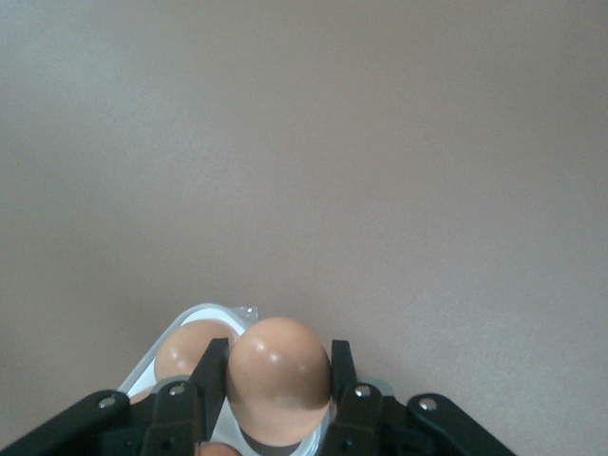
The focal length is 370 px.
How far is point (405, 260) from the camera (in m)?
0.228
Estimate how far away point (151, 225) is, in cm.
28.0
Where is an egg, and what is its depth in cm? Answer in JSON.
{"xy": [182, 349], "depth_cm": 18.1}
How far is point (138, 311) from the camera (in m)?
0.258
